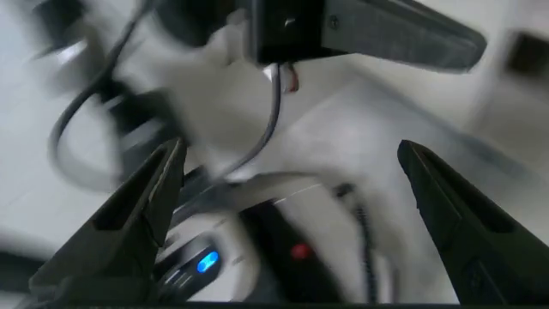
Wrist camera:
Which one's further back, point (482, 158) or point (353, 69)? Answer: point (353, 69)
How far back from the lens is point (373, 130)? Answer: 87.2 cm
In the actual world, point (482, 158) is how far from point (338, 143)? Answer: 38.0 cm
